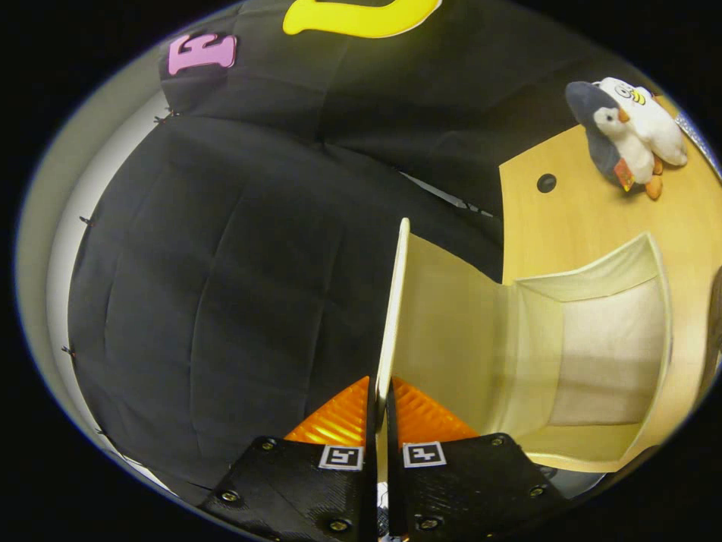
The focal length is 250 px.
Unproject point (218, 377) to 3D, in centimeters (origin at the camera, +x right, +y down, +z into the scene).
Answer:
(-43.1, 35.3, 58.9)

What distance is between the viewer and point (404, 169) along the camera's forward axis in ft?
2.812

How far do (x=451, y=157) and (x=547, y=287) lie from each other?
0.635 meters

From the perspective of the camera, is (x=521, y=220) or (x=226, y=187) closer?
(x=521, y=220)

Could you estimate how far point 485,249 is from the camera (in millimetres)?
910

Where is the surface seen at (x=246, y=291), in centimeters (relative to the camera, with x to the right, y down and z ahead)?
(-33.5, 6.3, 66.9)

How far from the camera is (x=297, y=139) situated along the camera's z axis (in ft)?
2.494

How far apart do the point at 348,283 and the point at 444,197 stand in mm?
573

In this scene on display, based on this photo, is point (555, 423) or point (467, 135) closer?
point (555, 423)

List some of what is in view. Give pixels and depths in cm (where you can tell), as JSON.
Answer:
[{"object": "pale wooden table", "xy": [568, 218], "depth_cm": 35.7}, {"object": "cream translucent plastic box lid", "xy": [393, 316]}]

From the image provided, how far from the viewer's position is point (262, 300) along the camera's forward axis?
677 millimetres

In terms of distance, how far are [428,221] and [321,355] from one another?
24.85 inches

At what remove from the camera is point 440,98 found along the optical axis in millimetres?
450

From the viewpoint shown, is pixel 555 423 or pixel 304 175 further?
pixel 304 175

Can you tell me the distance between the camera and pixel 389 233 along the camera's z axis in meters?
0.808

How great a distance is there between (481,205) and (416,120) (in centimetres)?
53.9

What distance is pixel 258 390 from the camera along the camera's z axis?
24.27 inches

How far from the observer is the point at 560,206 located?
381 millimetres
